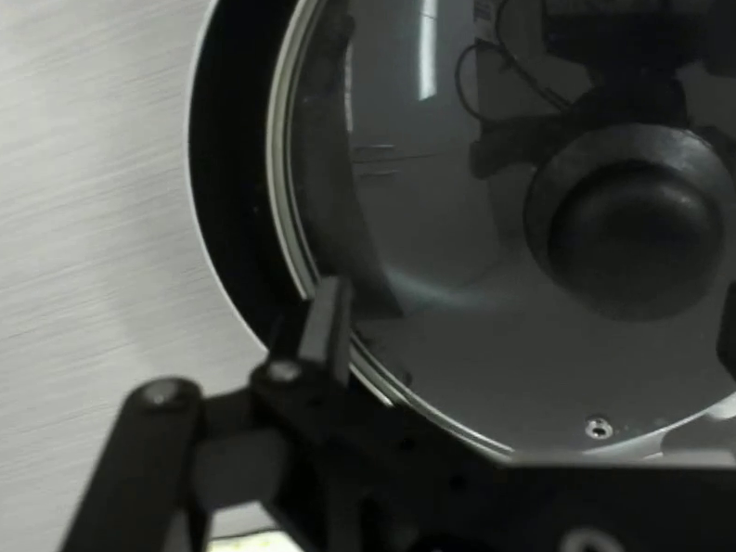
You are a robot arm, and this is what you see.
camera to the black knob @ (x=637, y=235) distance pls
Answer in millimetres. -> Around 176 millimetres
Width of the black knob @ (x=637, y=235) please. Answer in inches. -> Around 1.7 inches
